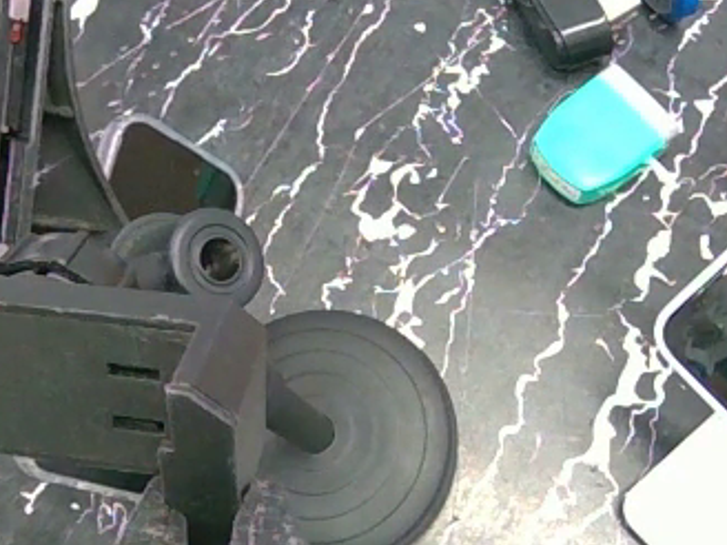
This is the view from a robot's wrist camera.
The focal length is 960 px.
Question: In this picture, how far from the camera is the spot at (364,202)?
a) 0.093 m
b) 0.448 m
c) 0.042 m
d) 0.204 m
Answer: b)

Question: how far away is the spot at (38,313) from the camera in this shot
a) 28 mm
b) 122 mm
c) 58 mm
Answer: b)

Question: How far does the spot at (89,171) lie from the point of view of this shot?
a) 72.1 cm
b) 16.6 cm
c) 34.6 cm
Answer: c)

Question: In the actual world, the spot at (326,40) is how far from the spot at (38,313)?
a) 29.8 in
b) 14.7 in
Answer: b)

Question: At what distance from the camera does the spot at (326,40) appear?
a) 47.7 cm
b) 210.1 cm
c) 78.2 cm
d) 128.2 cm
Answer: a)

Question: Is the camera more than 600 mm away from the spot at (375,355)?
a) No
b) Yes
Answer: a)

